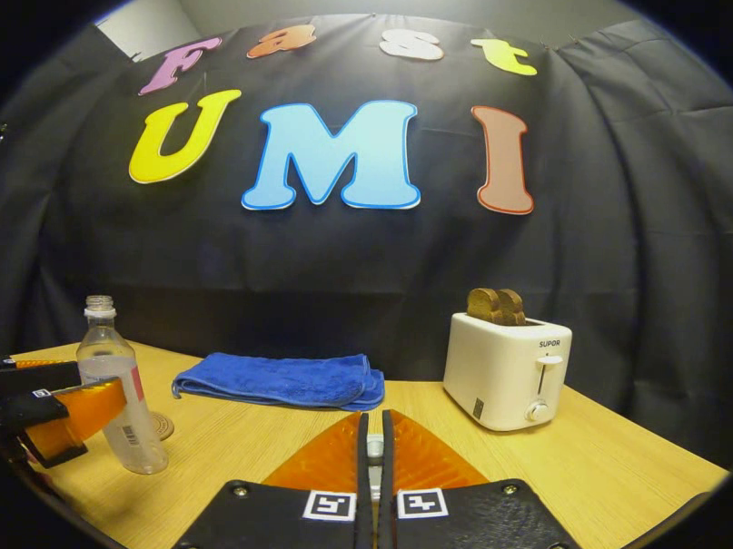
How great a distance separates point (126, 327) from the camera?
0.530m

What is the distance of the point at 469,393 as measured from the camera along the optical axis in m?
0.372

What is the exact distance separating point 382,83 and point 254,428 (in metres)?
0.802

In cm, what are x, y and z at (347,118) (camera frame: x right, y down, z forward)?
(-4.2, -38.0, 53.9)

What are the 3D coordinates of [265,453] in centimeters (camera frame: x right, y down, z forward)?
(-12.0, 23.5, 26.4)

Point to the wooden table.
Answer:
[607, 472]

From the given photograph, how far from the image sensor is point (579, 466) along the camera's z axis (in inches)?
7.46

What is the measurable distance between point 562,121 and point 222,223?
903 millimetres

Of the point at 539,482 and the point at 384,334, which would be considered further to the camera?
the point at 384,334

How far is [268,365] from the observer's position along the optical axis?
506 mm

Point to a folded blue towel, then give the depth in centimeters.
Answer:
[280,379], 43.6 centimeters

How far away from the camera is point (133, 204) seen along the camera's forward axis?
514 millimetres

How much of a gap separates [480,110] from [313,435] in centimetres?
79.6

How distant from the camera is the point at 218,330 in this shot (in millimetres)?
546

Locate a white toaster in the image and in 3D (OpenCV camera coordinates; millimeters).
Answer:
(507, 370), at (171, 131, 306)

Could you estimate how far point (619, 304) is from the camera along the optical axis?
450 millimetres

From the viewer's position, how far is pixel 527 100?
0.556m

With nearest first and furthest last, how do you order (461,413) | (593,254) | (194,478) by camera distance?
1. (194,478)
2. (461,413)
3. (593,254)

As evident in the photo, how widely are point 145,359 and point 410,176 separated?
724 millimetres

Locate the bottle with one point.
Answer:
(137, 426)

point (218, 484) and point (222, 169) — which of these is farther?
point (222, 169)
